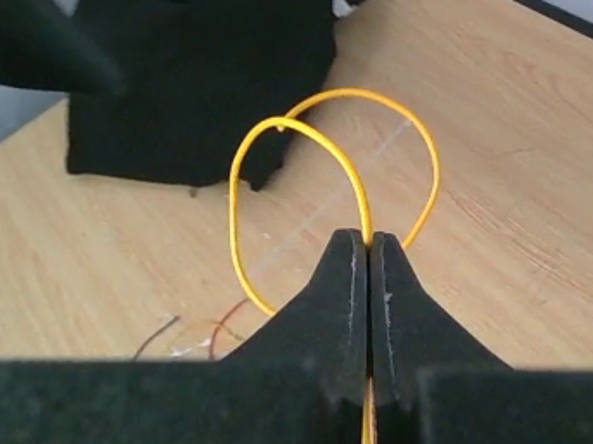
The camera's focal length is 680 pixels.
<question>What is the true 3D distance from point x=213, y=145 to point x=503, y=311 in m? Just the number.</question>
<answer>0.331</answer>
<question>What is the true 3D distance from point x=197, y=235 to point x=422, y=346 in m? Just the number.</question>
<answer>0.614</answer>
<question>What is the true 3D distance from point x=576, y=76 to point x=362, y=87 in m? Just the number.</question>
<answer>0.226</answer>
<question>Compute the depth of point x=576, y=76 in camera coordinates. In m, please. Just the number.</question>
<answer>0.651</answer>
